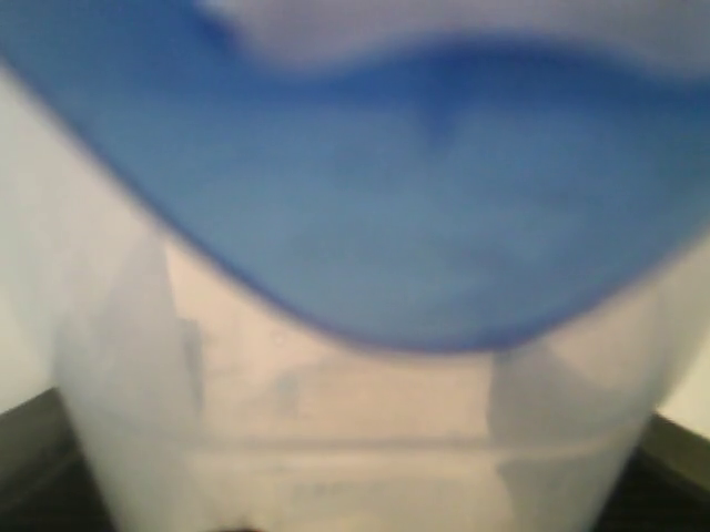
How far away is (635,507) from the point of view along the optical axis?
0.076 m

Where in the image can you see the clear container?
(334, 421)

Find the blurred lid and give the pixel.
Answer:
(421, 200)
